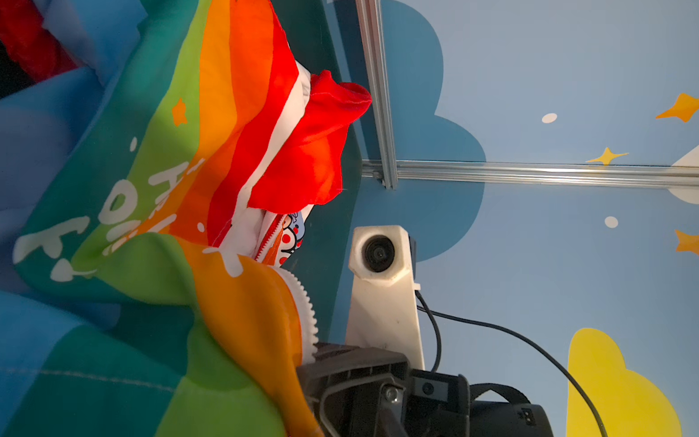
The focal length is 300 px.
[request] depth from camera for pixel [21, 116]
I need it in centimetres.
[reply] 12.4 centimetres
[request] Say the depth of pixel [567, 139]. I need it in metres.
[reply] 0.644 metres
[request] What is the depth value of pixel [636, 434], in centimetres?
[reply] 53.3 centimetres
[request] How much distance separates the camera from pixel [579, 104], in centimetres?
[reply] 57.3 centimetres
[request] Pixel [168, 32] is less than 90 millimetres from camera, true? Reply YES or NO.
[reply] NO
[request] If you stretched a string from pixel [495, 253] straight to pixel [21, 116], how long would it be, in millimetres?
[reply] 739 millimetres
